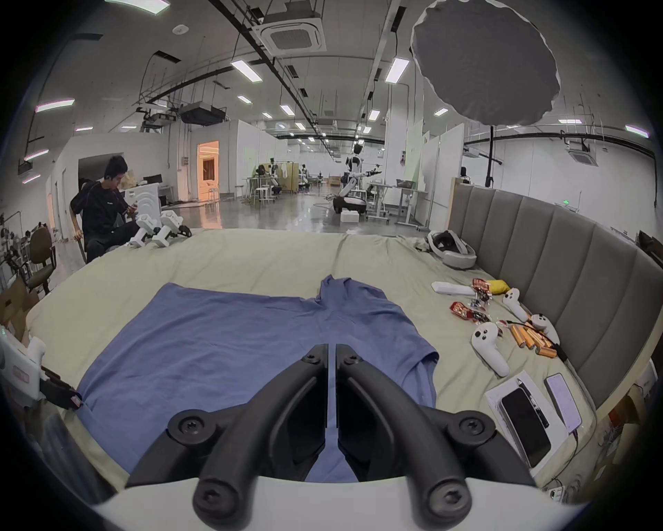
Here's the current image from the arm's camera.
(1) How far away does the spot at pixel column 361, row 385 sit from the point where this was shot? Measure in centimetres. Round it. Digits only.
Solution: 7
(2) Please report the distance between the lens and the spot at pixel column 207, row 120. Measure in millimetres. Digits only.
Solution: 4652
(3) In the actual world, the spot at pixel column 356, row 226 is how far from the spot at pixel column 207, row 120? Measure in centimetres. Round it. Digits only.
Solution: 655
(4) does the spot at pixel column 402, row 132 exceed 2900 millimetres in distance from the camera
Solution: Yes.
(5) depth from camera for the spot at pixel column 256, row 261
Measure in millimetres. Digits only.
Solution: 656
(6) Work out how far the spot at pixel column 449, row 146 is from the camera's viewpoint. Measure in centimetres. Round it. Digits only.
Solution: 223
